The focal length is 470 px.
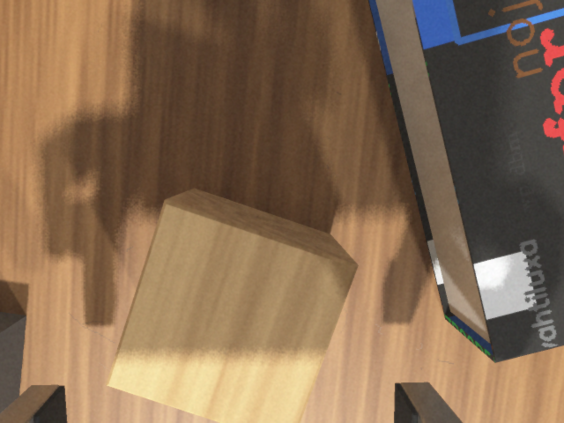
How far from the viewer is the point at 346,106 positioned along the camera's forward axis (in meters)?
0.150

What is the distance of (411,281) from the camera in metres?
0.157

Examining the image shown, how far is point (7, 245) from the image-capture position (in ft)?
0.494

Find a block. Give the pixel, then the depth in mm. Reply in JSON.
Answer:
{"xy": [232, 312], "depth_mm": 108}

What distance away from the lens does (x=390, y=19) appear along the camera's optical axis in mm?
138

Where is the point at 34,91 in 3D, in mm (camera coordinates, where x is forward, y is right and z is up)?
(146, -79, 38)

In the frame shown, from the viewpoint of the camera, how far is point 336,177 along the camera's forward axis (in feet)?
0.500

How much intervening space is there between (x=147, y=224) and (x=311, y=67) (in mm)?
73

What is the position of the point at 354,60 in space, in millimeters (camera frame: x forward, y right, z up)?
(149, 23, 47)

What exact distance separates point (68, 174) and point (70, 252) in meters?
0.026

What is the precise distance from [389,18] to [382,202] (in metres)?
0.055

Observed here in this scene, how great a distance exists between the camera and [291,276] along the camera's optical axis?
4.23 inches

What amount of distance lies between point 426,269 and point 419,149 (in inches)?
1.59

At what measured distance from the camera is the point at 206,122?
14.9 centimetres

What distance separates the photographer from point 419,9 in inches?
4.48
